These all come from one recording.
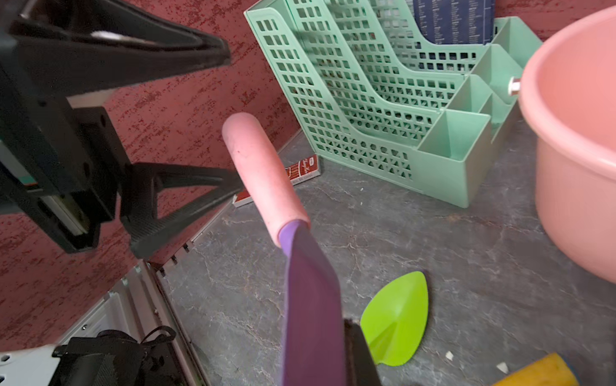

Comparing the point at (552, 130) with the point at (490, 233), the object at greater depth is the point at (490, 233).
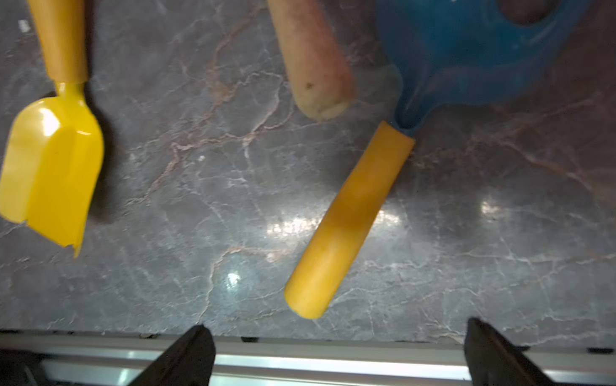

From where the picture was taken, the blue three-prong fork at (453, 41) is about 0.108 meters away.
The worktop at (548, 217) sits 0.118 meters from the camera.
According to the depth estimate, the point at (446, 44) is 0.110 meters from the camera.
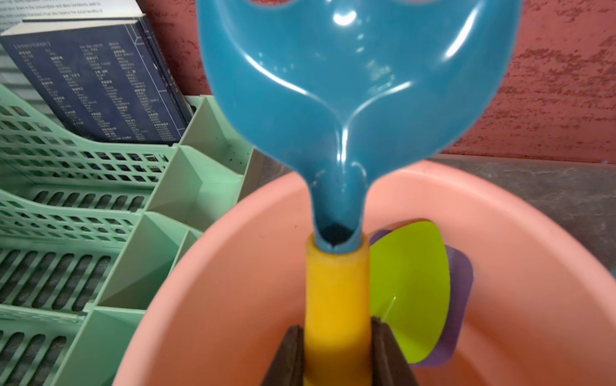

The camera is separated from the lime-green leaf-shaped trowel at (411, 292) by 0.188 meters.
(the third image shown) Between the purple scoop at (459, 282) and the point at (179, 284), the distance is 0.159 meters.
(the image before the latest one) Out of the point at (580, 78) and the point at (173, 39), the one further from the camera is the point at (173, 39).
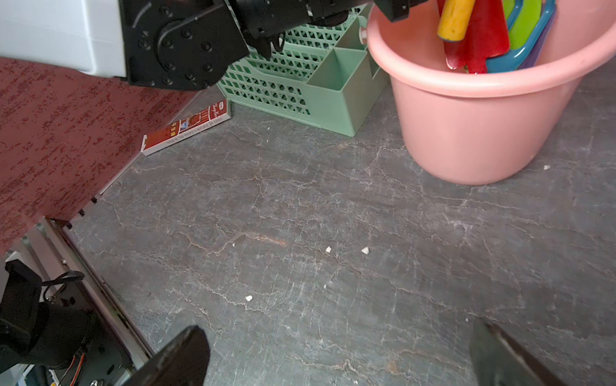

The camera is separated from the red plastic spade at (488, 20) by 0.281 meters.
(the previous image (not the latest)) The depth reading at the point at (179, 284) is 0.139 meters.
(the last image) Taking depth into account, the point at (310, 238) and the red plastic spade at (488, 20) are 0.316 meters apart.
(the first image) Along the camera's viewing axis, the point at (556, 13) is 0.422 meters out.
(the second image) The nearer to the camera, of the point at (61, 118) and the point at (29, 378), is the point at (61, 118).
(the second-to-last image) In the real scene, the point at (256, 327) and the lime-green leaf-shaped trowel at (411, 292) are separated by 0.102 meters, point to point.
